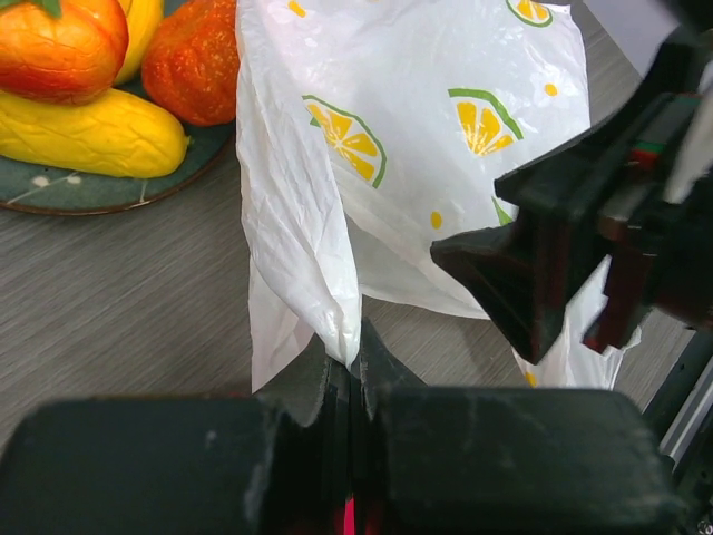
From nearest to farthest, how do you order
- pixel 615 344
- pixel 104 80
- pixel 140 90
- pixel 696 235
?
pixel 696 235 < pixel 615 344 < pixel 104 80 < pixel 140 90

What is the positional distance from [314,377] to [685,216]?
11.2cm

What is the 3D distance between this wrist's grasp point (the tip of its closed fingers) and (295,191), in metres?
0.048

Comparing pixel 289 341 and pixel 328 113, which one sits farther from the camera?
pixel 328 113

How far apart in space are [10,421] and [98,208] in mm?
126

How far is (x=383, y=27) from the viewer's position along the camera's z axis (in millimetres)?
304

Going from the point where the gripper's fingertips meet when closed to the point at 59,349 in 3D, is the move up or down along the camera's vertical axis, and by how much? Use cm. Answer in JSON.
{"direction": "down", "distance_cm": 2.8}

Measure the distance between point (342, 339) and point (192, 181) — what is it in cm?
20.7

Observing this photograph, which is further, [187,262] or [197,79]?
[187,262]

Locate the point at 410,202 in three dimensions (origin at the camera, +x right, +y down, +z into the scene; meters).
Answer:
(0.034, -0.043, 0.278)

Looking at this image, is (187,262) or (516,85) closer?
(187,262)

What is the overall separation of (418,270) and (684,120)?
0.198 m

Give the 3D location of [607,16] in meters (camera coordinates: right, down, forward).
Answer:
(0.296, -0.300, 0.512)

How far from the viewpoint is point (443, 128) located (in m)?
0.319

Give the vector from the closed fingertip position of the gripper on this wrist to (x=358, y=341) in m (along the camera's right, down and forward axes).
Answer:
(0.004, 0.000, -0.035)

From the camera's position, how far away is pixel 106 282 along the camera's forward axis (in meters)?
0.269

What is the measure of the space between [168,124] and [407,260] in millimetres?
168

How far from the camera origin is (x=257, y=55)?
150mm

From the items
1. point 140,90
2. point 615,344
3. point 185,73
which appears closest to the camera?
point 615,344

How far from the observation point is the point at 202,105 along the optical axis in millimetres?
255

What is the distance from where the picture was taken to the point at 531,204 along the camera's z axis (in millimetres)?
122

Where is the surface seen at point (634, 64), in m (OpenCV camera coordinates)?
(0.325, -0.241, 0.507)

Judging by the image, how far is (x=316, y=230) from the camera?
0.429ft

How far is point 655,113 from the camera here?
128 millimetres

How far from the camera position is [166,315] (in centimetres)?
27.5

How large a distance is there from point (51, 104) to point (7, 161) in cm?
5.1

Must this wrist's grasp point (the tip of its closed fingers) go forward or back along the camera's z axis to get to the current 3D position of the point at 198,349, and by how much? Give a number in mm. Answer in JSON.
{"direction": "forward", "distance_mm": 127}
